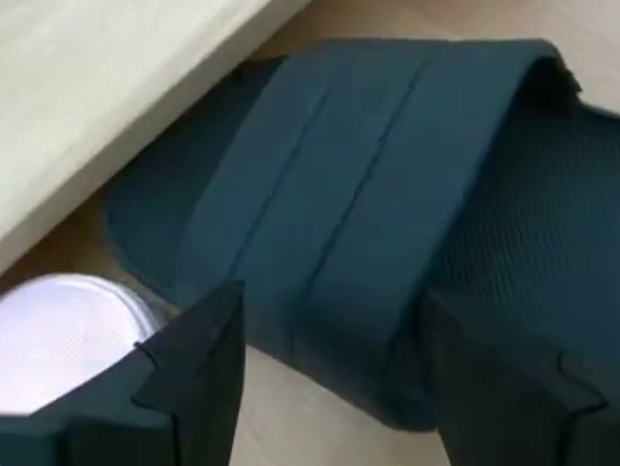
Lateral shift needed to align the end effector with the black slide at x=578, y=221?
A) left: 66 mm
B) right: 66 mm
B) right: 66 mm
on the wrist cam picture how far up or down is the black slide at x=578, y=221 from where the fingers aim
up: 4 mm
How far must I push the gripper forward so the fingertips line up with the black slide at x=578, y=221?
31 mm
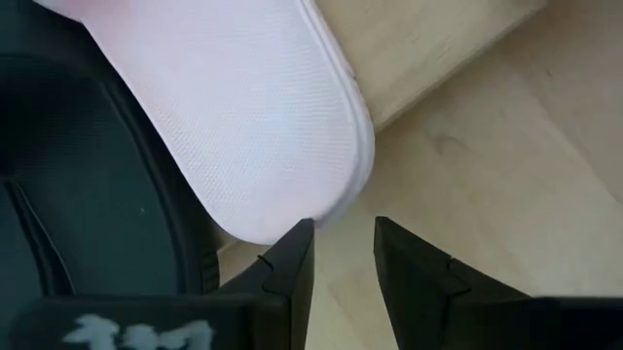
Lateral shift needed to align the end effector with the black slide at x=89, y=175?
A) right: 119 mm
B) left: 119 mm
B) left: 119 mm
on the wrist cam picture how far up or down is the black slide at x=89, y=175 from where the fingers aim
up: 3 mm
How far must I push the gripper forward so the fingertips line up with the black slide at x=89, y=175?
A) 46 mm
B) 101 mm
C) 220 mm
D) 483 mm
A) 46 mm
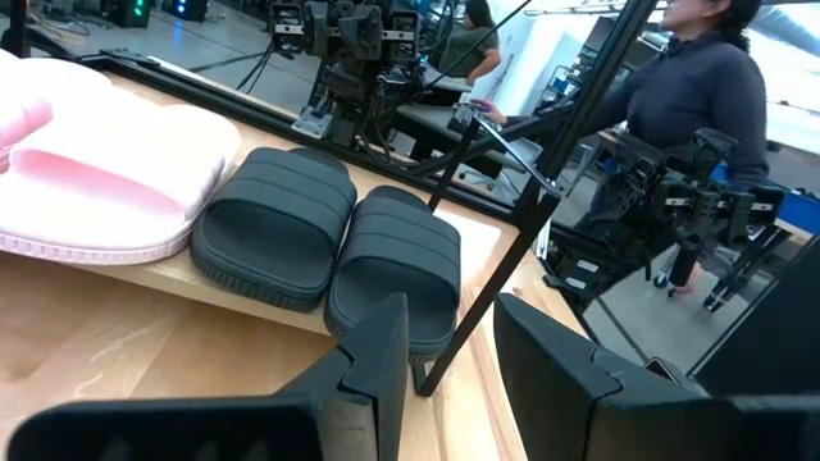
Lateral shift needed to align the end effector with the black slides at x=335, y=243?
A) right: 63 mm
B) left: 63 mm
B) left: 63 mm
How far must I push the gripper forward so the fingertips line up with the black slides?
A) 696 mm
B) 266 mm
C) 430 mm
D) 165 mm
D) 165 mm
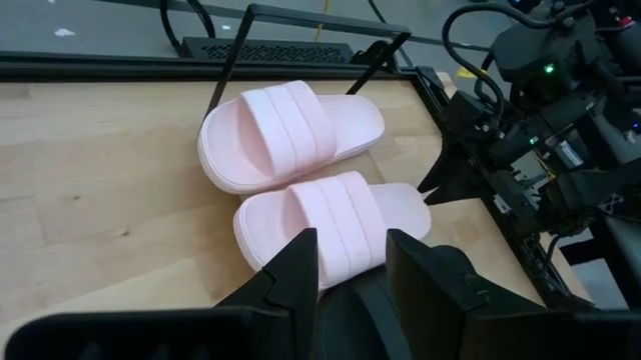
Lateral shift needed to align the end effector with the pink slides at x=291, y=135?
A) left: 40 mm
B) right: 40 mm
A) left: 40 mm
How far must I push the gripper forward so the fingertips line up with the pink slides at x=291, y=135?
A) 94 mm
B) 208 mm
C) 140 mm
B) 208 mm
